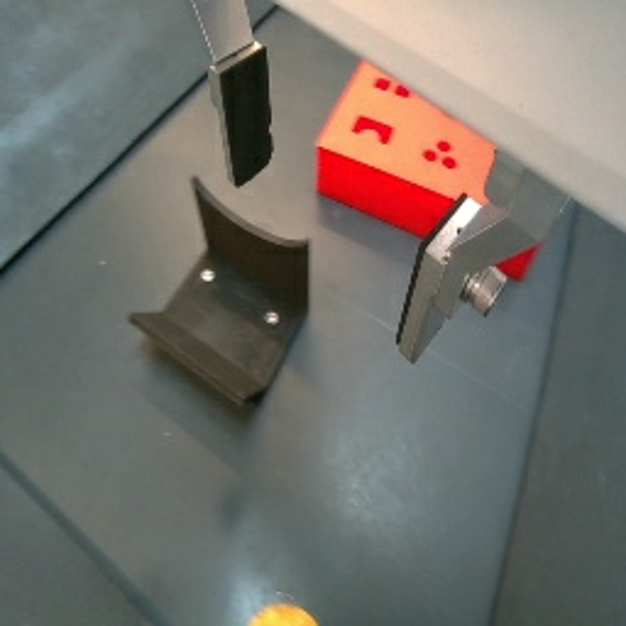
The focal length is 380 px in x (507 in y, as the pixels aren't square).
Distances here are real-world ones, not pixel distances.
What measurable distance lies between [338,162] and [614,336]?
272mm

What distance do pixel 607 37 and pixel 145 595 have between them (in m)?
0.318

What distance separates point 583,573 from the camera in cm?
23.4

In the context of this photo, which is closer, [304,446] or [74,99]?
[304,446]

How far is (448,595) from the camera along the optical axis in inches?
10.46

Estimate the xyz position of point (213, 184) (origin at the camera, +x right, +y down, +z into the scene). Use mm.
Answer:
(-108, -113, 447)

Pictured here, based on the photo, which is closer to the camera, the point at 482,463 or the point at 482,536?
the point at 482,536

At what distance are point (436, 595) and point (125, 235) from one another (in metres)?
0.386

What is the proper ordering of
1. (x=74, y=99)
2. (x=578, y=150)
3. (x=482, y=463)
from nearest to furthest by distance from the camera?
1. (x=578, y=150)
2. (x=482, y=463)
3. (x=74, y=99)

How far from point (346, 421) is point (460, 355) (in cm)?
11.8

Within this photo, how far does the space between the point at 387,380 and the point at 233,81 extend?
9.58 inches

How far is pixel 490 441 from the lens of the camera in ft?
1.028

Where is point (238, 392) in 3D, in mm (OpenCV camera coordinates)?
(-52, 46, 296)

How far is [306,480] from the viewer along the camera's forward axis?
0.301 m

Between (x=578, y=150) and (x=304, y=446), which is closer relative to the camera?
(x=578, y=150)

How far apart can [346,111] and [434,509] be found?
1.039 ft

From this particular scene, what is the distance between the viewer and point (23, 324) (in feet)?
1.193

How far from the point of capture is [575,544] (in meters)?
0.245

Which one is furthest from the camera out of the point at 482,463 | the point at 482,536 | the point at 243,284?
the point at 243,284

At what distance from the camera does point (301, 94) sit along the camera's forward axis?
525mm

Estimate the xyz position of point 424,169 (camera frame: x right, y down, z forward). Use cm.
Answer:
(11.9, -10.7, 38.1)

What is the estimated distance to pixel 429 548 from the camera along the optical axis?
0.279 metres

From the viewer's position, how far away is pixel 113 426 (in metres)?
0.320
